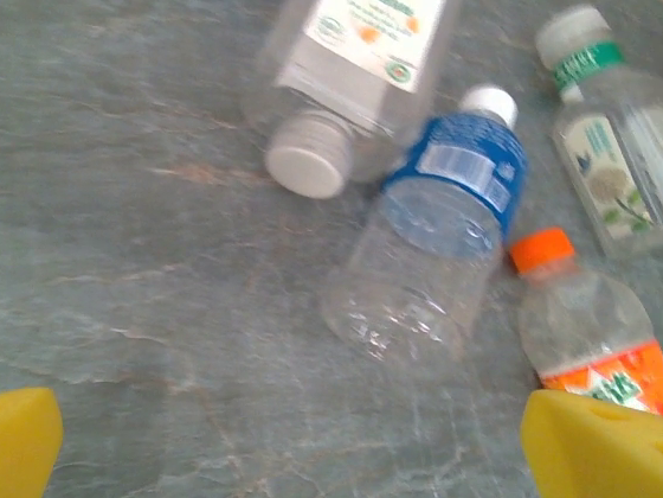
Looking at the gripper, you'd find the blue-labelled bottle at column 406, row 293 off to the right in this shot.
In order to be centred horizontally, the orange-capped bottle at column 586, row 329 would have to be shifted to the left.
